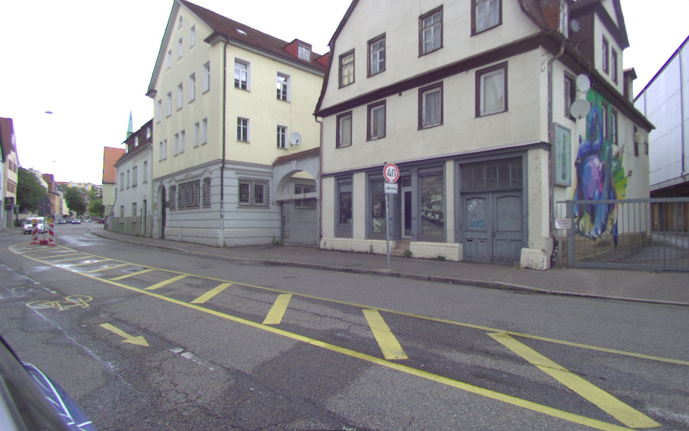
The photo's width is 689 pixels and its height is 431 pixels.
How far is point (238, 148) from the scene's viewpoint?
19.6 meters

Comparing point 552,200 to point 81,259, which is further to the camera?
point 81,259

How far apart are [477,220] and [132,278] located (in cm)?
1054

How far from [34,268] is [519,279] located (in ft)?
47.3

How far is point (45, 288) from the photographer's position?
7.85 meters

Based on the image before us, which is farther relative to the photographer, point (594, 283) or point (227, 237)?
point (227, 237)

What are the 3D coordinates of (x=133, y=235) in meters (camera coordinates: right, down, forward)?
(-18.38, 1.78, 31.94)

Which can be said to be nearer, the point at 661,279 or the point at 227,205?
the point at 661,279

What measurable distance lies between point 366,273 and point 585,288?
5414 millimetres

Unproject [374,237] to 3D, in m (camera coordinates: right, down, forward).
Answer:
(1.47, 0.98, 15.19)

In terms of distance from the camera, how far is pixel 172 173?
23971 mm

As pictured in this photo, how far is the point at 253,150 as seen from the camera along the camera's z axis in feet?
66.1

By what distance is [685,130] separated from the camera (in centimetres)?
3067

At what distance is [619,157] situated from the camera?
53.3ft

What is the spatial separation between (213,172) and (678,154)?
39719 mm

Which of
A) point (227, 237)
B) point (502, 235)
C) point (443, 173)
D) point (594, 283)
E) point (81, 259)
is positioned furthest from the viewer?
point (227, 237)

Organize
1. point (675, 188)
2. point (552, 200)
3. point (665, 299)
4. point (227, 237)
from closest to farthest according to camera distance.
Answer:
point (665, 299) < point (552, 200) < point (227, 237) < point (675, 188)

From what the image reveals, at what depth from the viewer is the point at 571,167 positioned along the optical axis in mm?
11667

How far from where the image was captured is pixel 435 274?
32.6 ft

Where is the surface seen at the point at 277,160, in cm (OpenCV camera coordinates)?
(-359, -309, 2102)

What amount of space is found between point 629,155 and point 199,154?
2243cm

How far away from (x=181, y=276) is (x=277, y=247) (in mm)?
9643

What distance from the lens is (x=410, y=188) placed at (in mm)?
14550
